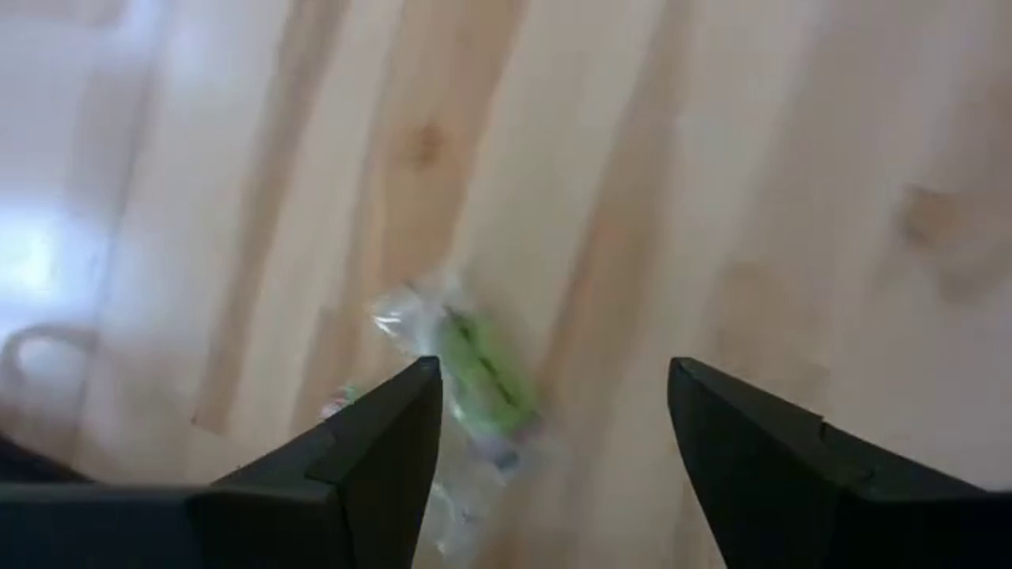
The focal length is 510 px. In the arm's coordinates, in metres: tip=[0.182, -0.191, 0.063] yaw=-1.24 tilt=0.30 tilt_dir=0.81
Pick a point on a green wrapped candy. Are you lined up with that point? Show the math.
Green wrapped candy: pixel (473, 372)
Spot straight below the gripper: (569, 325)
Offset right in the image ≈ -0.035 m
Offset up in the image ≈ -0.020 m
Image right, in the arm's axes = (cos(yaw), sin(yaw)) = (cos(-1.24), sin(-1.24)) = (0.325, -0.946)
Image up, in the arm's axes = (-sin(yaw), cos(yaw)) = (0.946, 0.325)
Move = offset right · image right + offset up · image up = -0.035 · (0.325, -0.946) + (-0.020) · (0.946, 0.325) = (-0.030, 0.027) m
Goal = tip + move = (0.182, -0.191) + (-0.030, 0.027) = (0.152, -0.164) m
Length of the move = √((-0.030)² + 0.027²) = 0.040 m
Lined up (within 0.02 m)? 0.040 ≥ 0.02, so no
